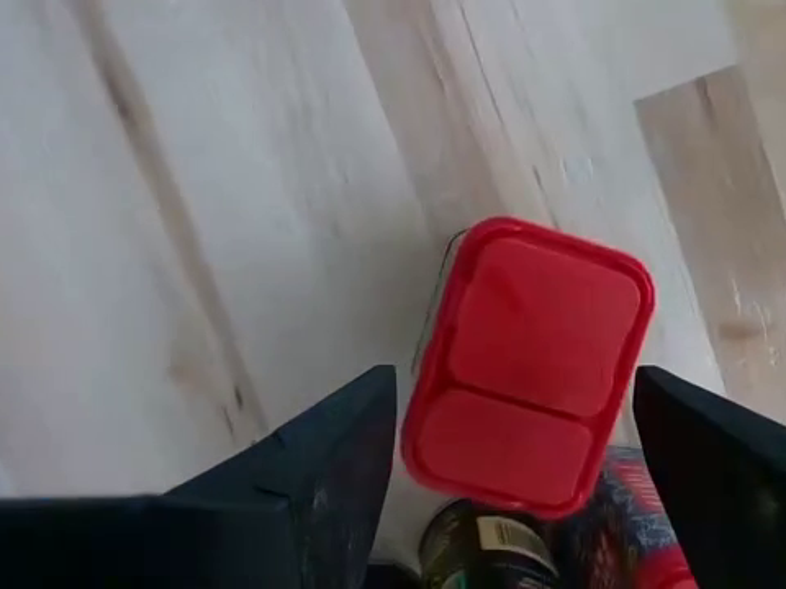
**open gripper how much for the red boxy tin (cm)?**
4.6 centimetres

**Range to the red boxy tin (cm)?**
11.8 centimetres

